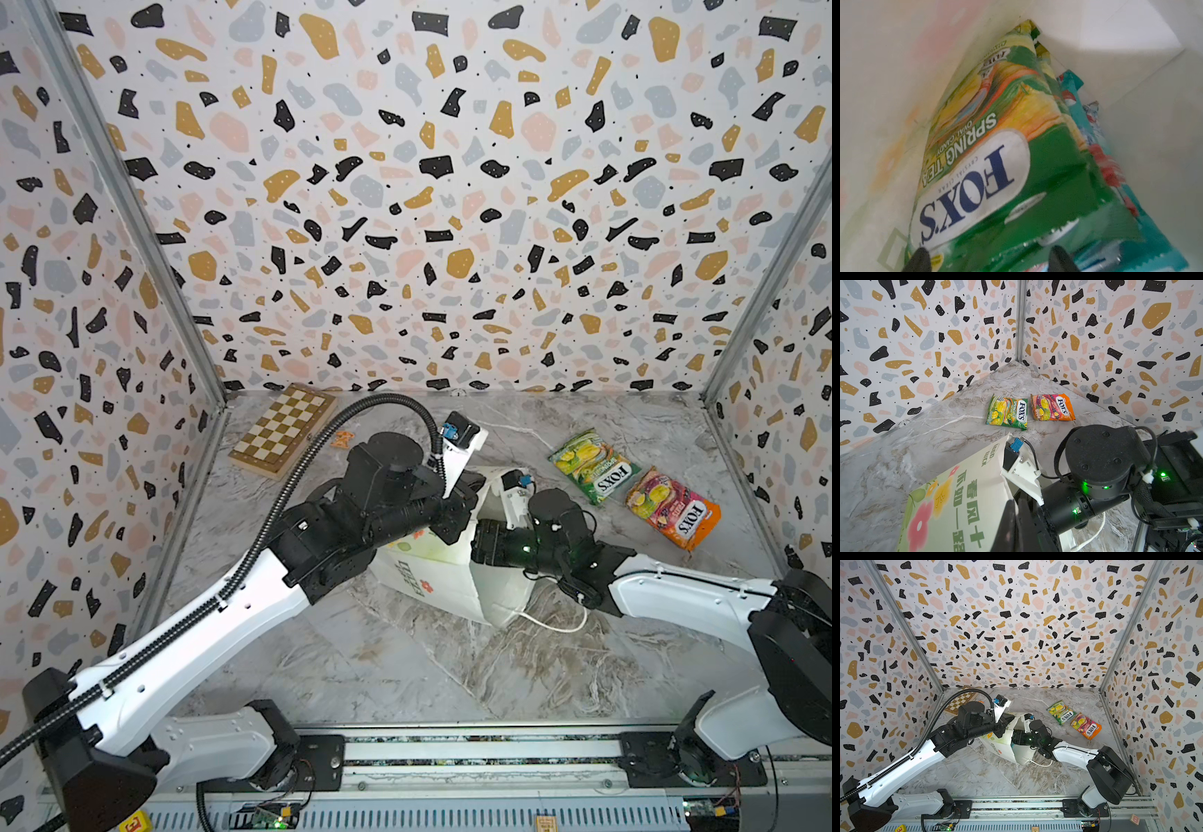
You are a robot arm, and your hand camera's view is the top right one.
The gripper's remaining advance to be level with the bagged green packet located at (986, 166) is 62 mm.
